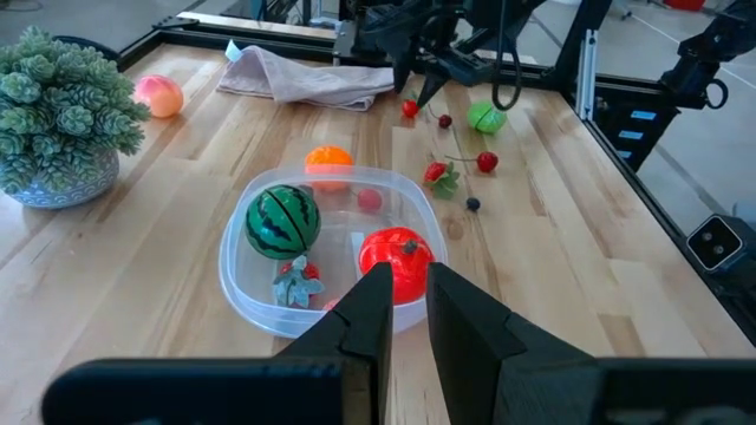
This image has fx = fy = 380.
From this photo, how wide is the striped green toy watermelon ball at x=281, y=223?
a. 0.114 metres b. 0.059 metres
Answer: b. 0.059 metres
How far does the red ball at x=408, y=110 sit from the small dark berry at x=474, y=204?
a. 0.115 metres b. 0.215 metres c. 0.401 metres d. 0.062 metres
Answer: b. 0.215 metres
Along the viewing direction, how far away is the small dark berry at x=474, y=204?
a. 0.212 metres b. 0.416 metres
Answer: b. 0.416 metres
